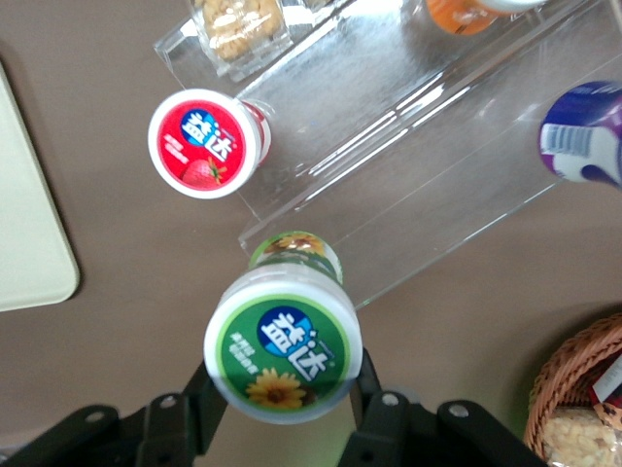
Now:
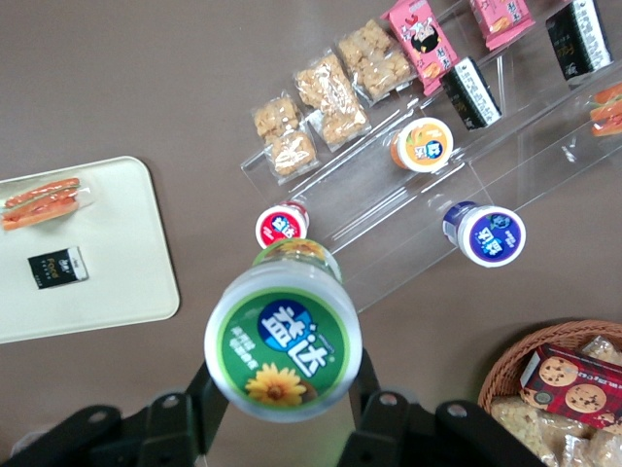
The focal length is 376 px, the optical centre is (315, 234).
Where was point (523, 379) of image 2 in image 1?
[601, 389]
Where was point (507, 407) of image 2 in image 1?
[569, 424]
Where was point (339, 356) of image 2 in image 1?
moved
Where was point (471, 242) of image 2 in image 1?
out of view
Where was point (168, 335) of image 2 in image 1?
[69, 324]
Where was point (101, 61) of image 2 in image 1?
out of view
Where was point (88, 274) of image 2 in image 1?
out of view
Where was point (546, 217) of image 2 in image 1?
out of view
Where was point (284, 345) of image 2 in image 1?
moved
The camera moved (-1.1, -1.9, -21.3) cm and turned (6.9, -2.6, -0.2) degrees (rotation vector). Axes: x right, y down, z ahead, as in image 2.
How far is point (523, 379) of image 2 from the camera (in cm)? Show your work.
Match in image 1: (601, 389)
Lens distortion: small
Without the rotation = (601, 389) rotated by (-6.9, 2.6, 0.2) degrees = (647, 454)
Parallax in x = 647 - 523 = 124 px
Pixels from centre = 647 - 315 = 332 px
Depth = (focal length * move right - pixels from centre * move ahead) / parallax = (376 * (-1.1) - 332 * (-21.3)) / 124 = (-413.6 - (-7071.6)) / 124 = 6658 / 124 = 53.7 cm
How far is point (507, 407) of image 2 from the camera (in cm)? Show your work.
Match in image 1: (569, 424)
Lens distortion: small
Without the rotation = (569, 424) rotated by (-6.9, 2.6, 0.2) degrees = (614, 494)
Parallax in x = 614 - 507 = 107 px
Pixels from centre = 614 - 315 = 299 px
Depth = (focal length * move right - pixels from centre * move ahead) / parallax = (376 * (-1.1) - 299 * (-21.3)) / 107 = (-413.6 - (-6368.7)) / 107 = 5955.1 / 107 = 55.7 cm
